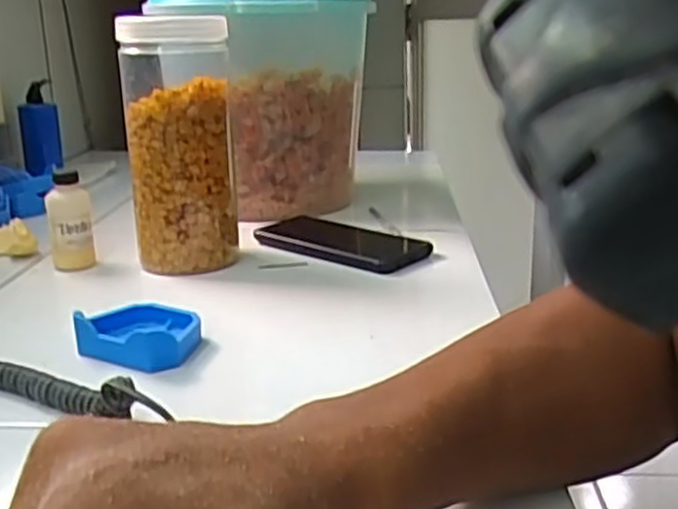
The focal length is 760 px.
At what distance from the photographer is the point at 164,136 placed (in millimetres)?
610

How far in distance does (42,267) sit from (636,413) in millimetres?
516

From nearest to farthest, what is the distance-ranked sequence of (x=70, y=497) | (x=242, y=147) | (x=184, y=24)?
(x=70, y=497), (x=184, y=24), (x=242, y=147)

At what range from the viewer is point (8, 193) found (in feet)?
2.723

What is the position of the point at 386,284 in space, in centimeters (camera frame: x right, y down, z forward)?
(3.9, 2.4, 62.2)

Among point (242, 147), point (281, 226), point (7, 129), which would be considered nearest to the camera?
point (281, 226)

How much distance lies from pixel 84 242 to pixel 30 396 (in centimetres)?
24.9

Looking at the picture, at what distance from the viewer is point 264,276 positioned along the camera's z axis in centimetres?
65.2

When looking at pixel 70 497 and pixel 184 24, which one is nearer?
pixel 70 497

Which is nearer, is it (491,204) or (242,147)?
(242,147)

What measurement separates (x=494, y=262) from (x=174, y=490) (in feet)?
5.176

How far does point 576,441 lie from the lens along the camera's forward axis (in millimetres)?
321

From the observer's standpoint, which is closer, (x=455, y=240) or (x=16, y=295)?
(x=16, y=295)

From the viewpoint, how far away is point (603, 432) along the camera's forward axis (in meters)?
0.336

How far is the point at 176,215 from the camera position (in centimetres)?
63.0

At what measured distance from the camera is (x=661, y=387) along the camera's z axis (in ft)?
1.167

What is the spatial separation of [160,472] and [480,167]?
5.466 ft

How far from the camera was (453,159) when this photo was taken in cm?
177.1

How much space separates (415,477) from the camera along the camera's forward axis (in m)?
0.254

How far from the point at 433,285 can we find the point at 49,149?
67.7 centimetres

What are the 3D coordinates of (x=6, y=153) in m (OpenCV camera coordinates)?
(-0.426, -0.129, 0.973)

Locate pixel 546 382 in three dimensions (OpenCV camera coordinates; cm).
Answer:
(8.6, 5.3, 31.3)
